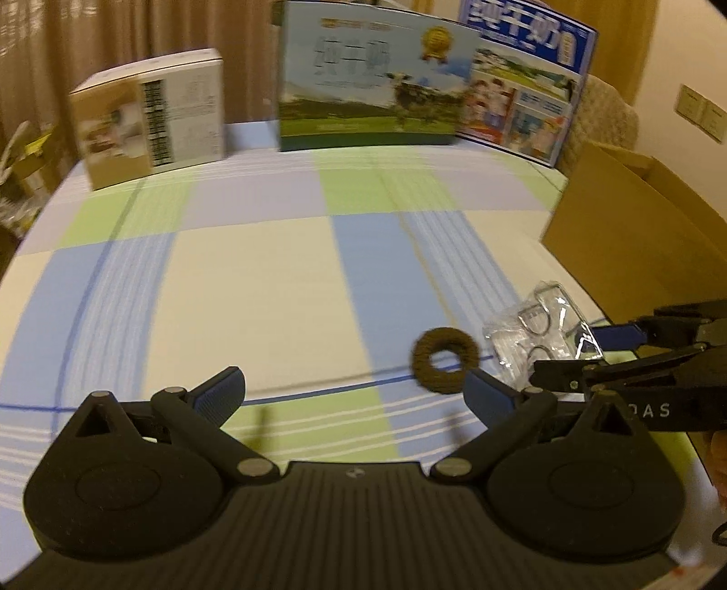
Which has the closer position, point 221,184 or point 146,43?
point 221,184

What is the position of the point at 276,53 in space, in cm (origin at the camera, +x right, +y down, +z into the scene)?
(-9.3, -27.4, 31.8)

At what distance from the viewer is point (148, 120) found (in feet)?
0.958

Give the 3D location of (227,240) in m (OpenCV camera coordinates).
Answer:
(-0.110, -0.042, 0.274)

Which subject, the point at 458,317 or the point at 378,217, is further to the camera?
the point at 378,217

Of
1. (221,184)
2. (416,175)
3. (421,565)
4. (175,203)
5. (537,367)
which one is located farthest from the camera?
(416,175)

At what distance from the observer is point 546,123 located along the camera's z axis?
451 millimetres

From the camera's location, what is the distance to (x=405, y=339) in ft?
0.742

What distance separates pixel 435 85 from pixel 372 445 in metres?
0.441

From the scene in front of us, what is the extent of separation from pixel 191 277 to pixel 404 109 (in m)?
0.350

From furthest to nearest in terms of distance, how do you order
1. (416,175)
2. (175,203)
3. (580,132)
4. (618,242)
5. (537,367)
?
(580,132), (416,175), (175,203), (618,242), (537,367)

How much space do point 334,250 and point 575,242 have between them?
0.772 ft

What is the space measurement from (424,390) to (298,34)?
373mm

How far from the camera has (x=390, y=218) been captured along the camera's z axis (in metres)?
0.323

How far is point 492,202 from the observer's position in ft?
1.231

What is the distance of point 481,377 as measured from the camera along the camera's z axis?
0.126 meters

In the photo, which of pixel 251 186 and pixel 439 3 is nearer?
pixel 251 186

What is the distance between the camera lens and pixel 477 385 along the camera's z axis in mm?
126

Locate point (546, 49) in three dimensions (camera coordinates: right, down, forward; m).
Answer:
(0.294, -0.372, 0.365)

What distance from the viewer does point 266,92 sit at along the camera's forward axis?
112.4cm

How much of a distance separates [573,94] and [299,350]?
1.825 feet

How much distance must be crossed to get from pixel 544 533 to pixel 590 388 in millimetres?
123

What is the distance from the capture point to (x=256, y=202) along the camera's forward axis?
1.040ft
